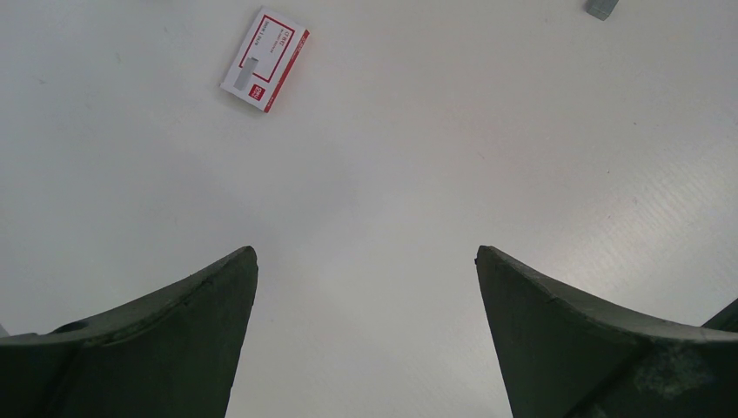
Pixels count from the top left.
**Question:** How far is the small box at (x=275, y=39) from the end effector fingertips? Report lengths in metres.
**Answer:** roughly 0.204 metres

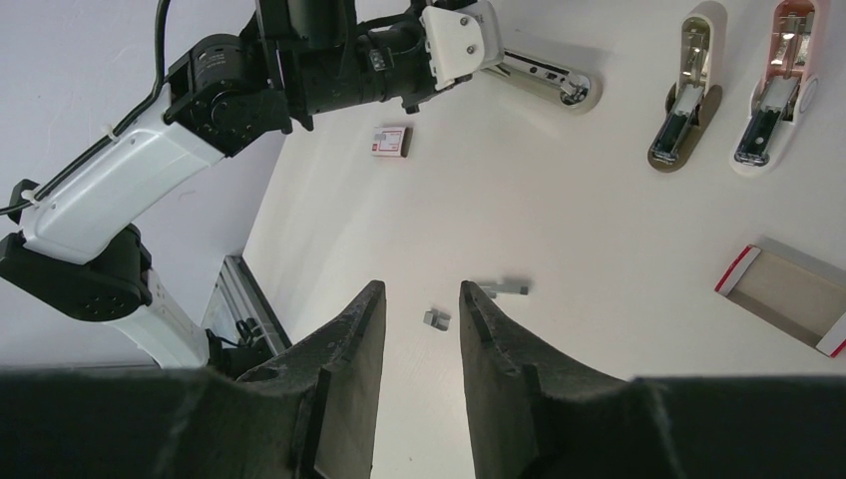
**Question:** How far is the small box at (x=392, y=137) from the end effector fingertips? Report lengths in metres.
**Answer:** roughly 0.440 metres

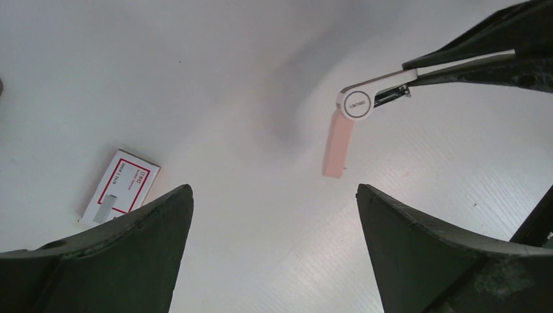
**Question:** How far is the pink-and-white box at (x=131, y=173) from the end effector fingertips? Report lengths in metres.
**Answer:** roughly 0.156 metres

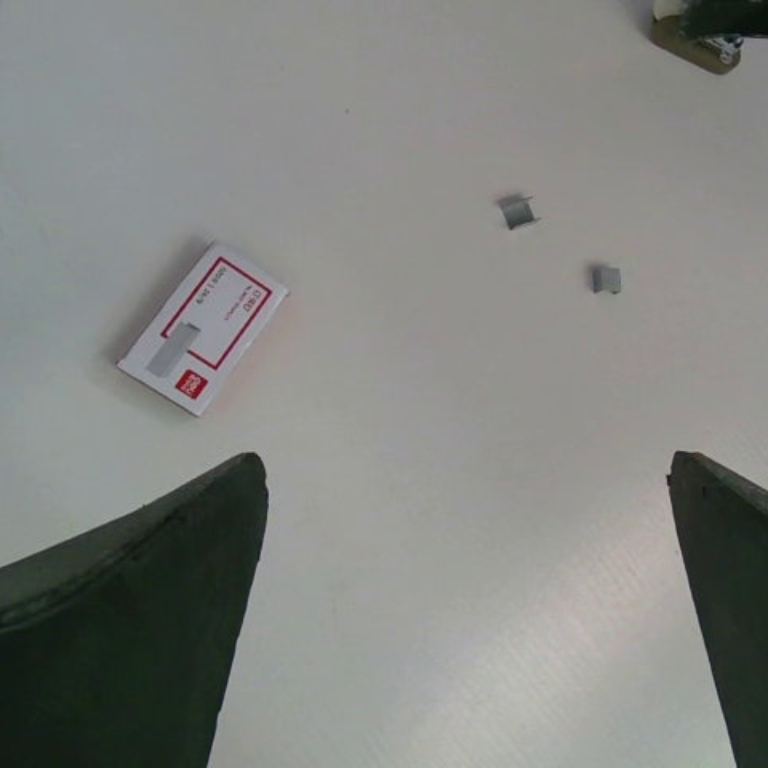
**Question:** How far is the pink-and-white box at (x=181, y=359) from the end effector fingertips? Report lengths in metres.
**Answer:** roughly 0.187 metres

